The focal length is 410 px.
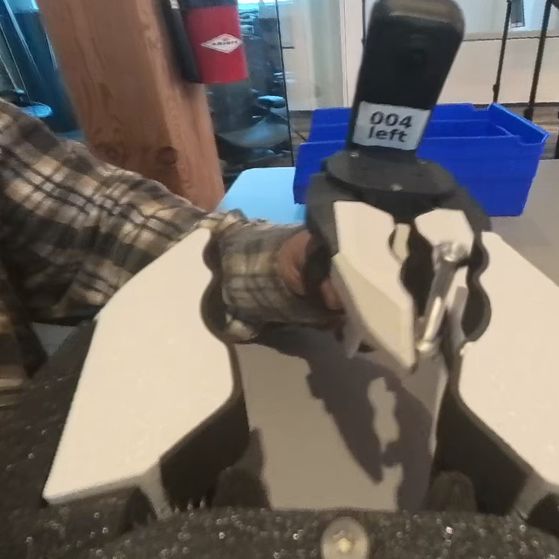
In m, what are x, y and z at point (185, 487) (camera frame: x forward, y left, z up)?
(0.071, 0.014, -0.033)

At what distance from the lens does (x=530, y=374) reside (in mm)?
71

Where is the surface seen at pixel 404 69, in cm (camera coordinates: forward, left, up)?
(19.3, -6.4, 10.6)

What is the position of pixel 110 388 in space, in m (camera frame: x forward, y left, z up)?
(0.080, 0.028, -0.019)

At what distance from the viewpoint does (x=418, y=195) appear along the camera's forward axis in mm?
201

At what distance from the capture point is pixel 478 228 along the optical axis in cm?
18.7

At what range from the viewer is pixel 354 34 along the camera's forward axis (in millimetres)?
4005

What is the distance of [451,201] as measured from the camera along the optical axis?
20.6 cm

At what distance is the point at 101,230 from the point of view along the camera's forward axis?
0.413 metres

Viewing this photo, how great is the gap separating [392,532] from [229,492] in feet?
0.075

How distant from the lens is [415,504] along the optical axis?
210mm

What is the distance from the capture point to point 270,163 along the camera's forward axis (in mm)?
2507

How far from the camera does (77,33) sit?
2.247ft
